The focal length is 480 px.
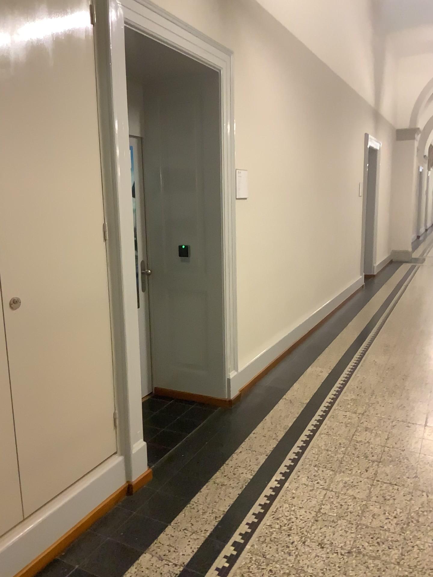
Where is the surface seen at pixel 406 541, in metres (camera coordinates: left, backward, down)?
(-0.85, -2.13, 1.15)

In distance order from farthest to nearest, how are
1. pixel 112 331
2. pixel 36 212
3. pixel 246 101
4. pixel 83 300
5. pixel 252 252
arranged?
pixel 252 252 → pixel 246 101 → pixel 112 331 → pixel 83 300 → pixel 36 212

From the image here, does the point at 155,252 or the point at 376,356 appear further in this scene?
the point at 376,356

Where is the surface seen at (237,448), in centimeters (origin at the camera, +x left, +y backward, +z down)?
(-13, -294, 102)

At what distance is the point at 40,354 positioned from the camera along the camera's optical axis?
1.97 meters

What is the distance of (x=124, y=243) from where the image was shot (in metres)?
2.34

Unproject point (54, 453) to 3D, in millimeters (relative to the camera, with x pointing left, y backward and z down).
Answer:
(701, -2082, 742)

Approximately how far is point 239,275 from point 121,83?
1855 millimetres

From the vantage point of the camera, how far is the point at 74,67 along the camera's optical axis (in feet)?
6.68

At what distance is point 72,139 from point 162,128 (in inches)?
58.8

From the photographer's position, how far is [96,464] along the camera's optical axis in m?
2.35

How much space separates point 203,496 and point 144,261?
6.13 feet

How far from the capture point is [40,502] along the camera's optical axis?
6.63ft

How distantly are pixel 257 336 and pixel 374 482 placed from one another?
1.77 m

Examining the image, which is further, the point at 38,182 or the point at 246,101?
the point at 246,101

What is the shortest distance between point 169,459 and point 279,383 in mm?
1428

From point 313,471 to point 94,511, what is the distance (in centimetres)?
119

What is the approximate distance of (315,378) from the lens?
13.3 feet

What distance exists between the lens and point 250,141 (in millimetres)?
3752

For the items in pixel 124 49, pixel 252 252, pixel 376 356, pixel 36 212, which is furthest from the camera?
pixel 376 356

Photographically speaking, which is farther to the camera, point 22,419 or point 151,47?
point 151,47

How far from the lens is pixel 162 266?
365 cm

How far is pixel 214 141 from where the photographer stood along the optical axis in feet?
10.7
